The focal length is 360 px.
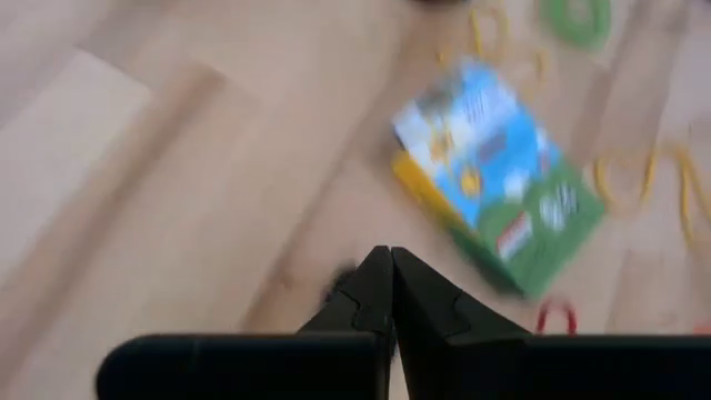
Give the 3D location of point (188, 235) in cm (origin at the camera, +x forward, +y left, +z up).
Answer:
(16.5, 7.8, -1.5)

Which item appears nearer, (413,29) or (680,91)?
(413,29)

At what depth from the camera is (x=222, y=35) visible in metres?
0.19

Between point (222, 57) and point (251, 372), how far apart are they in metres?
0.19

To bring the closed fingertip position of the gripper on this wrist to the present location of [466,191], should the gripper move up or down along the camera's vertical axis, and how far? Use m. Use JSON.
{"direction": "up", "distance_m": 0.025}

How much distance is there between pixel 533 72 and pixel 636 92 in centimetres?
8.6

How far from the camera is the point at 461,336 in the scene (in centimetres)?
5.7

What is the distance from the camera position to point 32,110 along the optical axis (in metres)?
0.16

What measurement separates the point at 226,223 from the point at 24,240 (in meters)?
0.08

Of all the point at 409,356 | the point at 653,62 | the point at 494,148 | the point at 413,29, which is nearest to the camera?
the point at 409,356

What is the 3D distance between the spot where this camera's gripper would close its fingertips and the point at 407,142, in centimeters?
8.0

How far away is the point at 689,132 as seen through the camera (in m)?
0.26

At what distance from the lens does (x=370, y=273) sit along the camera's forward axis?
0.278 feet

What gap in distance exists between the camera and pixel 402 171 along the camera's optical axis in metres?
0.18

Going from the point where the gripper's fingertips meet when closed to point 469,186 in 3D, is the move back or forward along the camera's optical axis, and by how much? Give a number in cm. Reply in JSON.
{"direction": "forward", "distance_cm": 6.6}

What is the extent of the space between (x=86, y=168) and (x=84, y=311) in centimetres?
6.3

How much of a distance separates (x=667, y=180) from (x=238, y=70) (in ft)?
0.94

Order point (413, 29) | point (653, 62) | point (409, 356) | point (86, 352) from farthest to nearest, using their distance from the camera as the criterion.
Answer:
point (653, 62)
point (413, 29)
point (86, 352)
point (409, 356)

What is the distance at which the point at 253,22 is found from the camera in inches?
7.69

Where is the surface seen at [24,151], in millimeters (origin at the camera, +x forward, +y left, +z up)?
(156, 146, 23)

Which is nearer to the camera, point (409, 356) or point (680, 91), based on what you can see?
point (409, 356)

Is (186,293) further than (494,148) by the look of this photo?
No

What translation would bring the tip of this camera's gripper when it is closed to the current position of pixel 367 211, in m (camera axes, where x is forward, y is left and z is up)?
(0.079, 0.006, 0.015)

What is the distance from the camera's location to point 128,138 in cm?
16.8

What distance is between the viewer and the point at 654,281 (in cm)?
22.4

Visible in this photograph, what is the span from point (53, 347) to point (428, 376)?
15.9 centimetres

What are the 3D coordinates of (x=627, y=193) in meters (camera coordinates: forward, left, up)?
(0.234, -0.177, 0.006)
